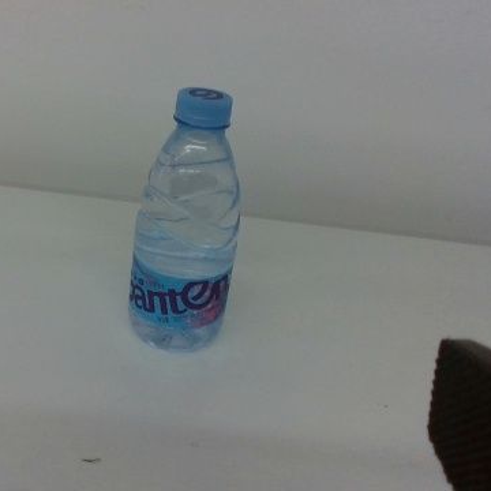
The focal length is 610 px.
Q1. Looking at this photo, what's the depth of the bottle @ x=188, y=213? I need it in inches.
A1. 13.5 in

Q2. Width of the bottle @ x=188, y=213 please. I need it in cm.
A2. 5.9 cm

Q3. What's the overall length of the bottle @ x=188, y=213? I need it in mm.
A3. 159 mm

